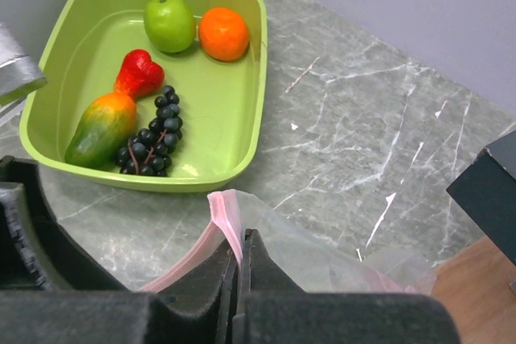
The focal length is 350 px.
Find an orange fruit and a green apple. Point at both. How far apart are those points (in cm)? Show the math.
Orange fruit: pixel (224, 32), depth ≈ 52.8 cm
Green apple: pixel (169, 18), depth ≈ 50.5 cm
Difference in the image plane ≈ 7.8 cm
Depth difference = 52.8 - 50.5 = 2.3 cm
Distance = sqrt(difference in the image plane^2 + depth difference^2) = sqrt(7.8^2 + 2.3^2) = 8.1 cm
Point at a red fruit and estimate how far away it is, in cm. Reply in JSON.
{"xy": [139, 80], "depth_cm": 48.8}
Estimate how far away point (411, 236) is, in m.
0.485
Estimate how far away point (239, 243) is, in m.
0.123
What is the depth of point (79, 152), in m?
0.426
